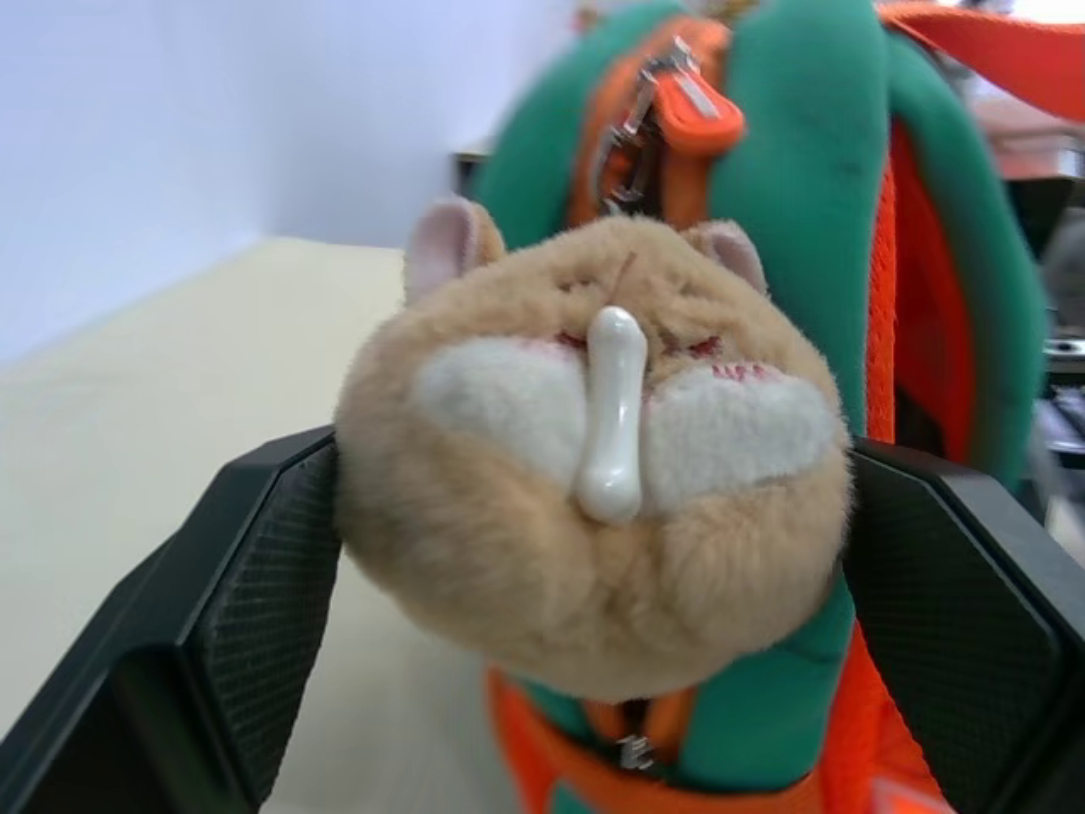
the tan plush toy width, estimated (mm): 66
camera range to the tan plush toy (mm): 75
